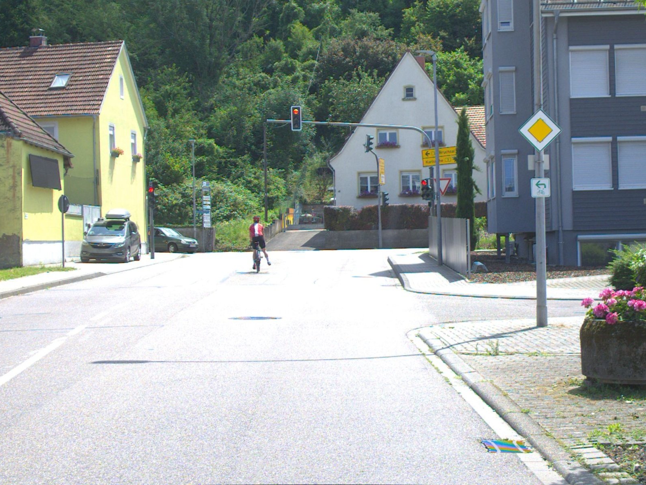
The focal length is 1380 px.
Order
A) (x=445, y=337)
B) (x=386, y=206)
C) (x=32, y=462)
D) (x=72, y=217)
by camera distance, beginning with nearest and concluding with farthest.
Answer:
(x=32, y=462), (x=445, y=337), (x=72, y=217), (x=386, y=206)

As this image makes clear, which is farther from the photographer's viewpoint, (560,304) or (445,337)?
(560,304)

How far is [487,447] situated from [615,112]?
103 feet

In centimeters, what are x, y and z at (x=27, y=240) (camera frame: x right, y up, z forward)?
(-1035, 8, 4828)

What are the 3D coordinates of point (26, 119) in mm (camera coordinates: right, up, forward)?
(-10643, 4397, 49589)

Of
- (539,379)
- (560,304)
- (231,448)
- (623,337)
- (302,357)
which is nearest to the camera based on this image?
(231,448)

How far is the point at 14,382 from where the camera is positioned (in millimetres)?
13810

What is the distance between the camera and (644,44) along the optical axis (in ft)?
130

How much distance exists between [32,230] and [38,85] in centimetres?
1465

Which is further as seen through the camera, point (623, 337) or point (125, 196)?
point (125, 196)

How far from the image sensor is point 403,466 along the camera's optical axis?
852 centimetres

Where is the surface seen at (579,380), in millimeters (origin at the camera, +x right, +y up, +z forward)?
(2283, -1219, 12349)

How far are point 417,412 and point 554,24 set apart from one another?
31189mm

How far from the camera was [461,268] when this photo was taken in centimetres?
3943

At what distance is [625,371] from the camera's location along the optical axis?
36.3 ft

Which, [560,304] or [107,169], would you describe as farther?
[107,169]

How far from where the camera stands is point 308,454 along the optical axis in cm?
903

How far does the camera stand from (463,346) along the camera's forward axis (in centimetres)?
1638

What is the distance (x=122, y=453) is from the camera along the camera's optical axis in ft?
30.3

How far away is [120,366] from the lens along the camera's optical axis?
1463 cm

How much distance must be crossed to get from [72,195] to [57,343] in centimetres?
3512

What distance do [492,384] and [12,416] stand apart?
4306mm

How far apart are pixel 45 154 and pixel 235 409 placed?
3907 centimetres
